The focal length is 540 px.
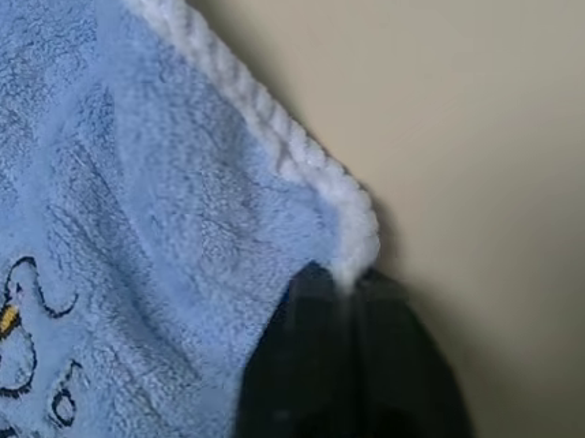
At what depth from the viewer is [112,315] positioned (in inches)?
5.22

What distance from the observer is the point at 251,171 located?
0.130 metres

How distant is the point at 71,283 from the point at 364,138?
0.088 meters

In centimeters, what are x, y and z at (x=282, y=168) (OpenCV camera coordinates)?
(-0.2, -1.2, 12.9)

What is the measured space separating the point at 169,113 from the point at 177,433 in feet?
0.249

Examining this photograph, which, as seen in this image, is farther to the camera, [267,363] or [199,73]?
[199,73]

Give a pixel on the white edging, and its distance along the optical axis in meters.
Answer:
(263, 128), 0.128 meters

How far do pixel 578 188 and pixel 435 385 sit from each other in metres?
0.090

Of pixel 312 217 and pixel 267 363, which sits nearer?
pixel 267 363

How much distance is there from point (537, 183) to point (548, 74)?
3.2 cm

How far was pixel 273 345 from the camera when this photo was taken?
0.096 m

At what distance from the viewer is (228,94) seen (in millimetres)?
126

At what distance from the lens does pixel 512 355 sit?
13.9 centimetres

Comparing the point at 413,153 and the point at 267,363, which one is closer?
the point at 267,363

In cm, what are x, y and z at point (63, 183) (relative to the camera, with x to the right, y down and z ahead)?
(-5.8, -0.9, 13.6)

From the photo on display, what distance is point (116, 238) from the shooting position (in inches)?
5.35

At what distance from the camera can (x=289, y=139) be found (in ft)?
0.422

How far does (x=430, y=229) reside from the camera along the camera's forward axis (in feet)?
0.486
